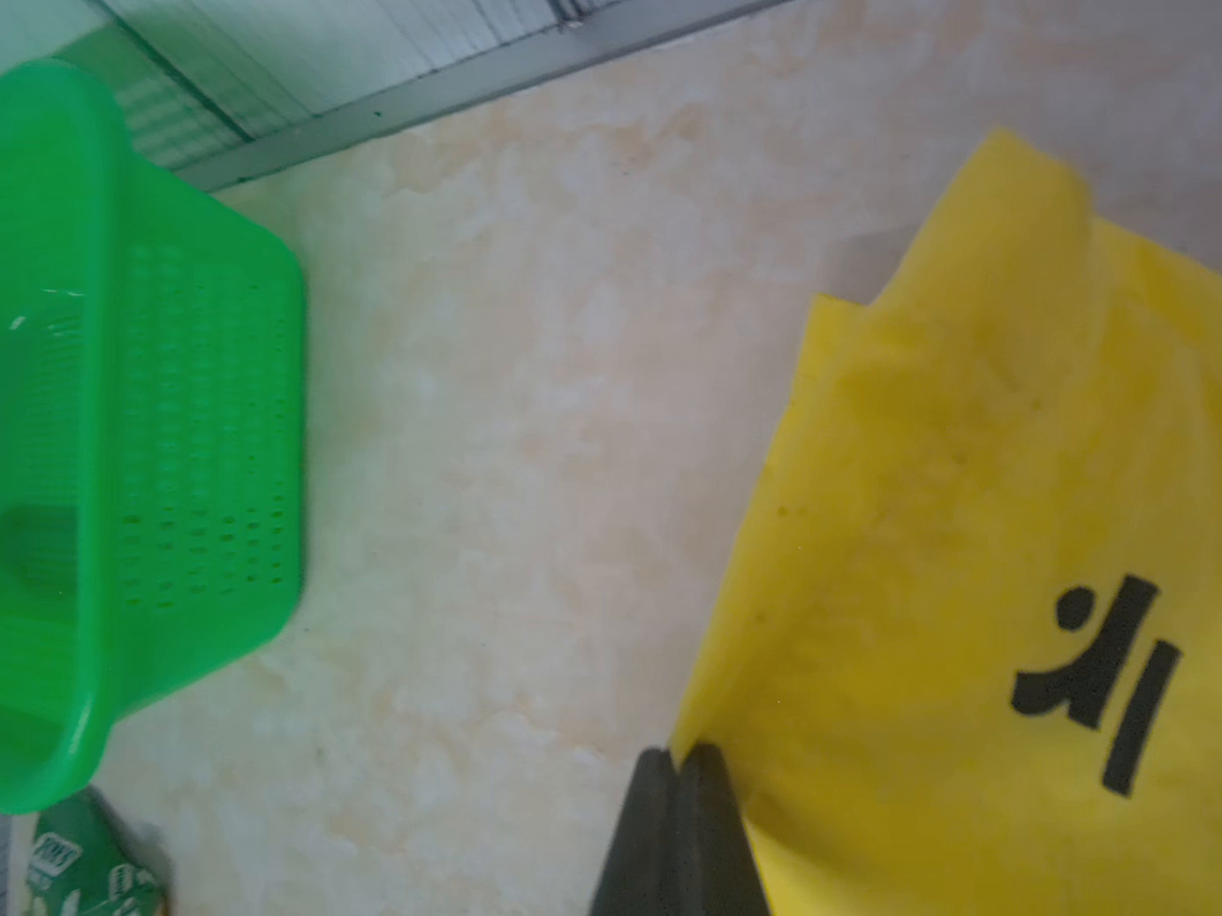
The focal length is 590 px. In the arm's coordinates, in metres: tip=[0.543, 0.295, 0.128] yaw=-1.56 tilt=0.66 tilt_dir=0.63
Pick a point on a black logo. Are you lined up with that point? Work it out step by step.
Black logo: at (1101, 681)
Spot straight below the gripper: (821, 596)
Offset right in the picture ~ 0.072 m
Offset up in the picture ~ -0.006 m
Picture right, in the arm's axes = (cos(yaw), sin(yaw)) = (cos(-1.56), sin(-1.56)) = (0.011, -1.000)
Picture up, in the arm's axes = (-sin(yaw), cos(yaw)) = (1.000, 0.011)
Move = offset right * picture right + offset up * picture up = 0.072 * (0.011, -1.000) + (-0.006) * (1.000, 0.011) = (-0.005, -0.072) m
Target = tip + move = (0.543, 0.295) + (-0.005, -0.072) = (0.538, 0.223) m
Distance to move = sqrt((-0.005)**2 + (-0.072)**2) = 0.072 m
Lined up (within 0.02 m)? 0.072 >= 0.02, so no
